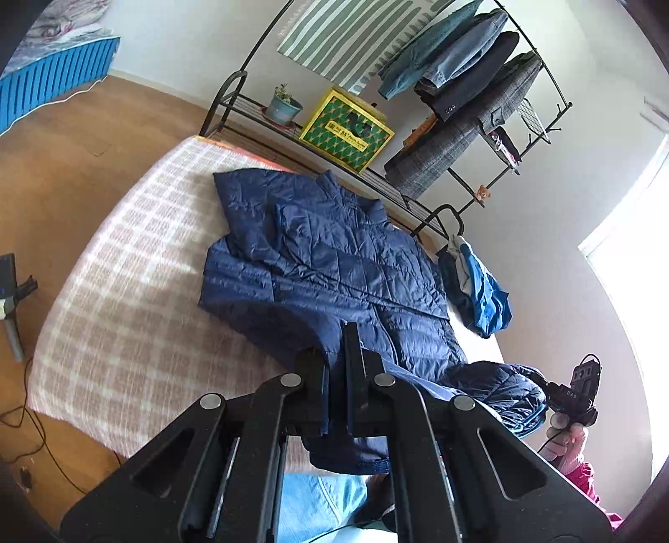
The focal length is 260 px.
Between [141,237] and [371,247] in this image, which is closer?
[141,237]

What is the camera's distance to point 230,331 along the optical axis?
1.033 feet

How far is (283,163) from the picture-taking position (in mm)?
1280

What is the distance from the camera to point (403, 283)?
1.793ft

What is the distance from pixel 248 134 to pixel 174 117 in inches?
17.75

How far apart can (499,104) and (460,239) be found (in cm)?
62.7

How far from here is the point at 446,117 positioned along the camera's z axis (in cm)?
82.6

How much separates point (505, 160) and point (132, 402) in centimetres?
165.8

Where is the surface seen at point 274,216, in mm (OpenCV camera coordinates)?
(-106, -86, 438)

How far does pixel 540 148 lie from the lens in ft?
4.429

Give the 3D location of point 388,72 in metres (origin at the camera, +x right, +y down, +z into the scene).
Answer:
(0.195, -0.711, 0.744)

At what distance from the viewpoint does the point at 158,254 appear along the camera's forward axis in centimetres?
31.5

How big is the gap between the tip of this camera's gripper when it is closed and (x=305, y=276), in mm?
279

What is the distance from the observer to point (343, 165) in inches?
44.37

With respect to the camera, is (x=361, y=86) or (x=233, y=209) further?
(x=361, y=86)

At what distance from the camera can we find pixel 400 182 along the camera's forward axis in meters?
1.074

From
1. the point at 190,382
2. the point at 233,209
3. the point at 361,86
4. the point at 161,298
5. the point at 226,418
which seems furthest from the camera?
the point at 361,86

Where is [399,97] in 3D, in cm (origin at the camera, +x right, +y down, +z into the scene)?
(36.0, -93.7, 119.7)

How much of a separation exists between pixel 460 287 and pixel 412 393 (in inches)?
28.98

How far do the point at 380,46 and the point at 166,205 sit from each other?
1019 mm

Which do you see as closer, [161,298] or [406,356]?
[161,298]

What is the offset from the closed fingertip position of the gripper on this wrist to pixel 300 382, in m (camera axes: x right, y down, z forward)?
(-0.011, 0.003, -0.054)

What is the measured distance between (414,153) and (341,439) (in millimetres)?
1137

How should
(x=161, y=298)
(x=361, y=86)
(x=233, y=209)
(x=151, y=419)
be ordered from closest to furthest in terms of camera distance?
(x=151, y=419) < (x=161, y=298) < (x=233, y=209) < (x=361, y=86)

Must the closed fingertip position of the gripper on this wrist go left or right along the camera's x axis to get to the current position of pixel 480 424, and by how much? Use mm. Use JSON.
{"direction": "right", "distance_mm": 41}

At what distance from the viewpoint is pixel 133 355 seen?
219 millimetres

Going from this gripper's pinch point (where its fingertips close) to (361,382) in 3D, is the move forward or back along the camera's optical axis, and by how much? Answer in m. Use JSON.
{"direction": "back", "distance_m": 0.051}
